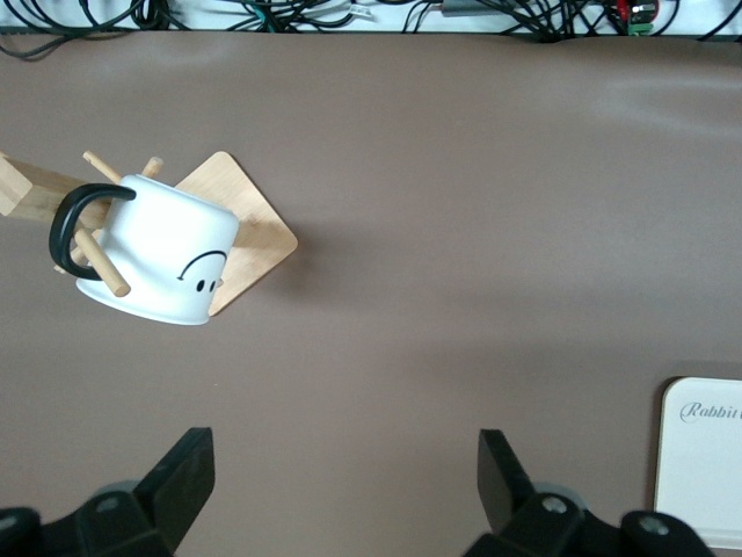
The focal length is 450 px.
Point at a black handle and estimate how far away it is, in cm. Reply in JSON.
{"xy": [81, 196], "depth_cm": 27.2}
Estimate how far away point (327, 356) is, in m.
0.595
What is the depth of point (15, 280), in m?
0.598
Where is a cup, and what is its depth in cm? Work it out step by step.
Location: (168, 240)
Opposite edges: (117, 309), (160, 182)
Span in the image = sqrt((160 - 117)^2 + (309 - 182)^2) = 134 px
True span: about 9.1 cm
Distance = focal length * true span / span in the image = 450 * 9.1 / 134 = 30.6 cm
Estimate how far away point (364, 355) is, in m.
0.594
